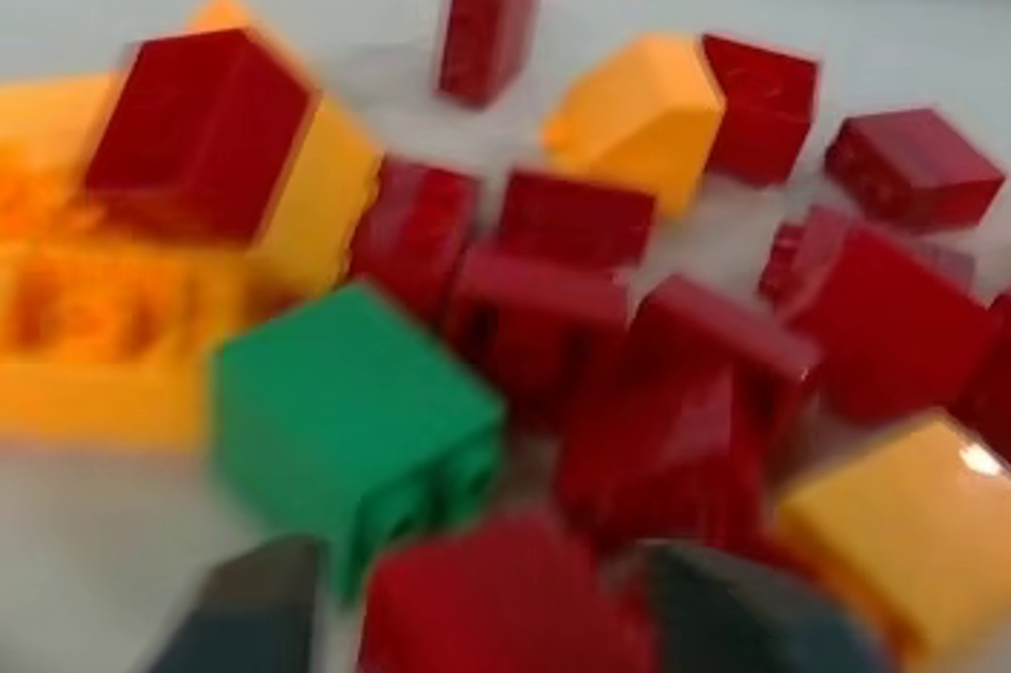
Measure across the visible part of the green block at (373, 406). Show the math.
Real size: about 4.1 cm
Edges: (263, 520), (437, 341)
Size in the image = sqrt((437 - 263)^2 + (520 - 341)^2) = 250 px
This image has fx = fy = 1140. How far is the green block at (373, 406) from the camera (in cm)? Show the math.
Depth = focal length * real size / size in the image = 1140 * 4.1 / 250 = 18.7 cm
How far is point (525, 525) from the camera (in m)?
0.165
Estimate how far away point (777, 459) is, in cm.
20.6
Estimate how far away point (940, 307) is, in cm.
20.3
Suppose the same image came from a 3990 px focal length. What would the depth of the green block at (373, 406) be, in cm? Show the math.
Depth = focal length * real size / size in the image = 3990 * 4.1 / 250 = 65.4 cm
